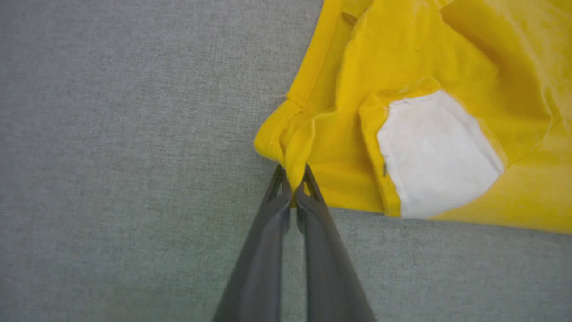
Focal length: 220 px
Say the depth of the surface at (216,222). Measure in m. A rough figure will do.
0.11m.
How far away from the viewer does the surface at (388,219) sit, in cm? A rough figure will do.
12cm.
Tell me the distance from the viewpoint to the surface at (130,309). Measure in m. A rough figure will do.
0.10m.
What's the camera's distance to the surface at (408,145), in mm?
110mm.
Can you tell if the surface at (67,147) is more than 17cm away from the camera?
Nope.
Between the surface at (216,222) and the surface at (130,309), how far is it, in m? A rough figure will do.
0.06m.
